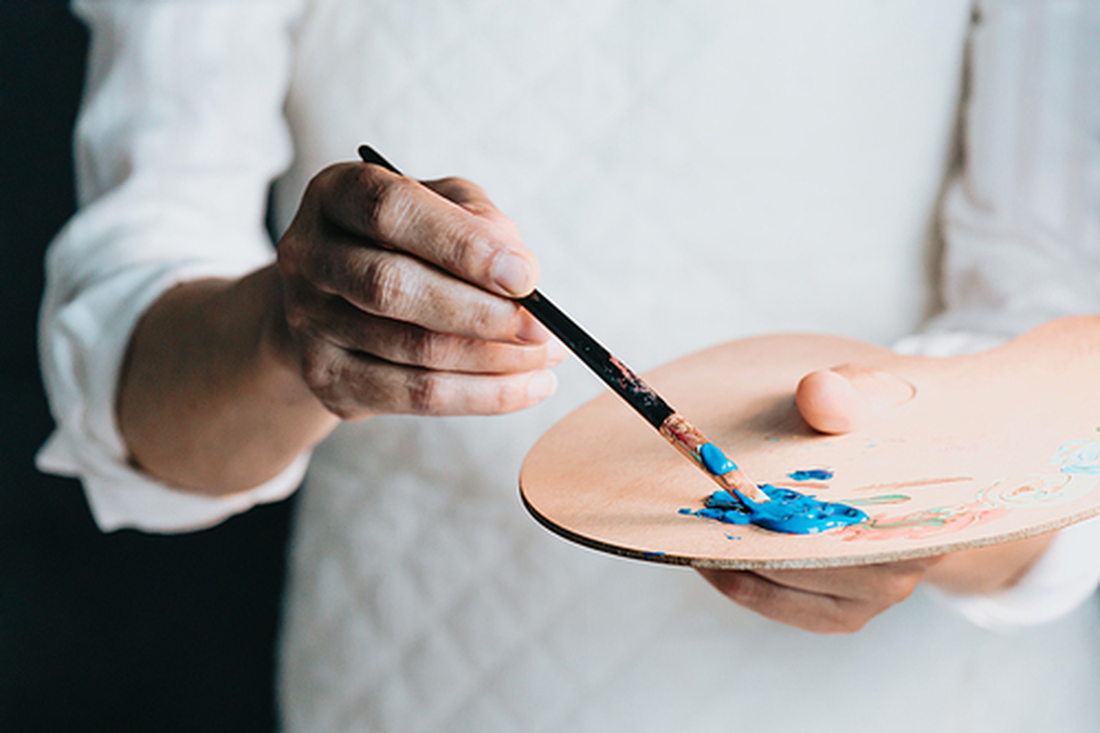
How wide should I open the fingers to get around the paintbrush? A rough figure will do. 1cm
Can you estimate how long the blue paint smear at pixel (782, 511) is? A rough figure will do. 6cm
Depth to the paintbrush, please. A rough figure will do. 37cm
